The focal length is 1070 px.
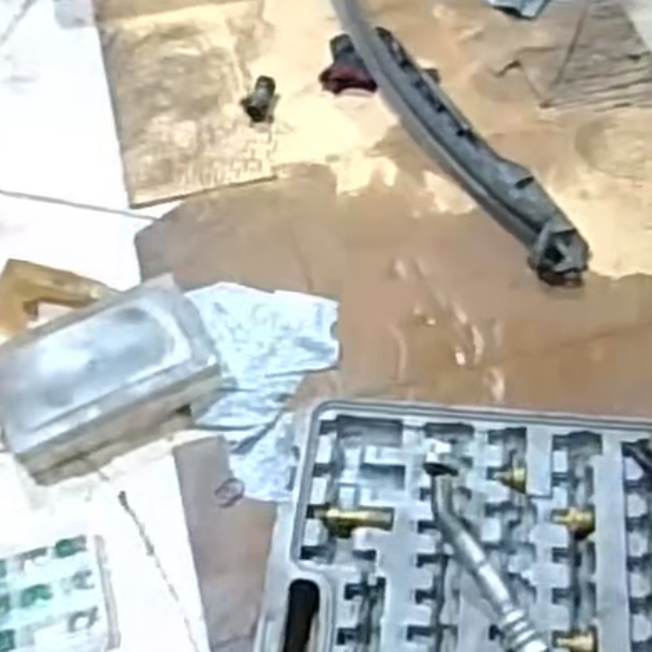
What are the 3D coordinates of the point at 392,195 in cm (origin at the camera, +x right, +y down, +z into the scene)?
(7.3, -14.1, 116.2)

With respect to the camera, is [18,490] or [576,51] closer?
[18,490]

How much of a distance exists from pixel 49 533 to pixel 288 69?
641 mm

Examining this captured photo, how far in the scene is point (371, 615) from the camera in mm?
857

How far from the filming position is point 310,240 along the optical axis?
1141mm

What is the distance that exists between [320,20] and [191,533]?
2.391 ft

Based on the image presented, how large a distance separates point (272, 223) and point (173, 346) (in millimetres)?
214

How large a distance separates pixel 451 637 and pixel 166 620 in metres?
0.233

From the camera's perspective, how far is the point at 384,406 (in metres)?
0.967

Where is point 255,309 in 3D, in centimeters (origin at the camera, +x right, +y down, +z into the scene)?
(-6.9, -1.7, 107.7)

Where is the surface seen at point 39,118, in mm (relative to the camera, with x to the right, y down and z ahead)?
(-334, -244, 1284)

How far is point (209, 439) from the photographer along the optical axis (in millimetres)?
991

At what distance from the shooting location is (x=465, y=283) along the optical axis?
109.3cm

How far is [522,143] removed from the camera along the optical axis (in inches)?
47.47

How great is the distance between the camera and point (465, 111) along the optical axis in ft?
4.045

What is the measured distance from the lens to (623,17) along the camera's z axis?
1348 mm

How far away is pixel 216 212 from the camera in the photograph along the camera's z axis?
117.3 centimetres

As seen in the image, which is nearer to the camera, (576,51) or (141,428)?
(141,428)

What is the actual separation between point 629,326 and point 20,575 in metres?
0.606

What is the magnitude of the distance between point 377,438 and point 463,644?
0.200 m

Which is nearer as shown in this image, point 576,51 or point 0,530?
point 0,530
